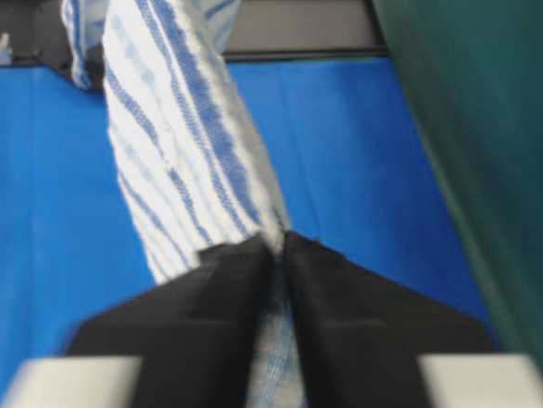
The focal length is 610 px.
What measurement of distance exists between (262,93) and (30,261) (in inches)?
12.69

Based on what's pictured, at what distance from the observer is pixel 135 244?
23.01 inches

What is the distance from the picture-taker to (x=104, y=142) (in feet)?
2.13

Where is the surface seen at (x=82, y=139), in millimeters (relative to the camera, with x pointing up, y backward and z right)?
(68, -647, -200)

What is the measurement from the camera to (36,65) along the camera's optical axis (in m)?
0.70

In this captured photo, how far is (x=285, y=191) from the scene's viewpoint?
645mm

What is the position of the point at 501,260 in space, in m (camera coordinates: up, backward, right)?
(-0.057, -0.607, 0.231)

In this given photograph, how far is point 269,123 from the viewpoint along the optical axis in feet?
2.28

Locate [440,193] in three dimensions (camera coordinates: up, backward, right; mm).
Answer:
(12, -673, 188)

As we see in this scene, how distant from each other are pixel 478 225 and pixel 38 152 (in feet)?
1.53

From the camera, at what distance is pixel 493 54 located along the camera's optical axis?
23.36 inches

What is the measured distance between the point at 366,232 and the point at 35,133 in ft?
1.19

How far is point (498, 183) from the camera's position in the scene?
1.986 ft

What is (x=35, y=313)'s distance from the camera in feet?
1.75

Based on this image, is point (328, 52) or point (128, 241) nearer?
point (128, 241)

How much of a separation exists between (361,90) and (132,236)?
0.34 metres

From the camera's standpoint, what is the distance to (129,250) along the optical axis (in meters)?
0.58

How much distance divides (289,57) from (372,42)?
0.395ft

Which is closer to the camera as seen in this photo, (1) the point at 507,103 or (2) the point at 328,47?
(1) the point at 507,103

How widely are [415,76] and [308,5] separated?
19.3cm

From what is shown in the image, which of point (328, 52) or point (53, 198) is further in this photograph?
point (328, 52)
